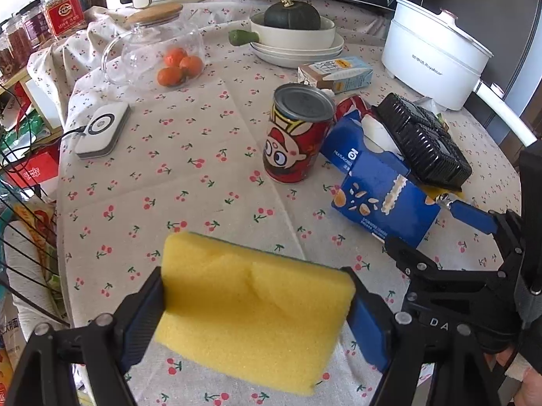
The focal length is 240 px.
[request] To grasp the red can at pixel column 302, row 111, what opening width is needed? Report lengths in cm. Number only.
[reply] 4.5
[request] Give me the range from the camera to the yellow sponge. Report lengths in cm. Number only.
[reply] 9.0
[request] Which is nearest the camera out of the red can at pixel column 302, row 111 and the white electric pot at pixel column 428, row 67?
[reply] red can
